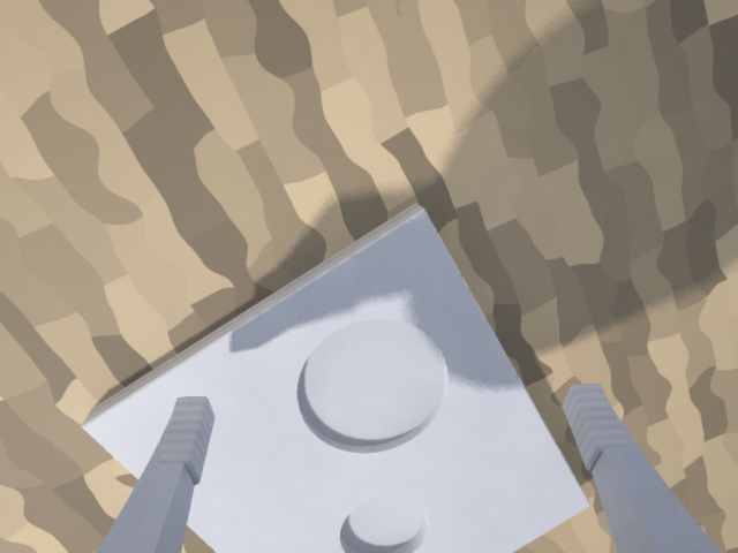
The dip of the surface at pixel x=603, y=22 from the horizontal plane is 0°.
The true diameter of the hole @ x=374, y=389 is 0.05 meters.
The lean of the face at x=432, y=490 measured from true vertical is 90°.
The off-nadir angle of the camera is 22°.
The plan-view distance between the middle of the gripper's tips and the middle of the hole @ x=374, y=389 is 0.01 meters.
